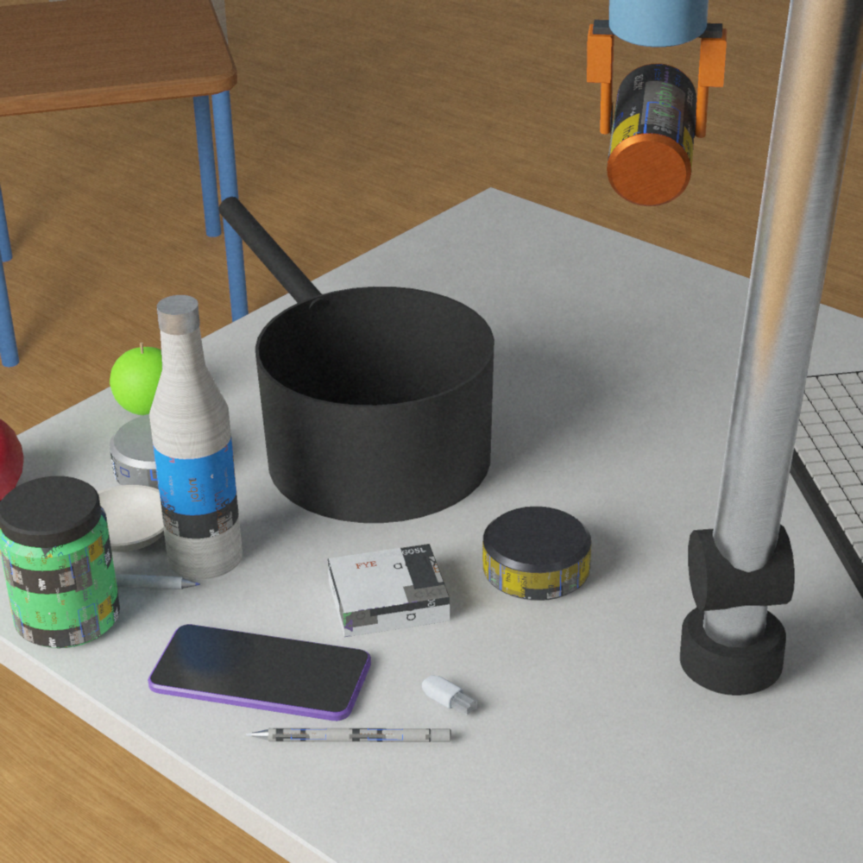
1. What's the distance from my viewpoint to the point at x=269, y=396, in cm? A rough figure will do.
roughly 143 cm
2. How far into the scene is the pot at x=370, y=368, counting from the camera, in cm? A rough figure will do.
roughly 159 cm
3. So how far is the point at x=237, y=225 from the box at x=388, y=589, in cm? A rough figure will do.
roughly 44 cm
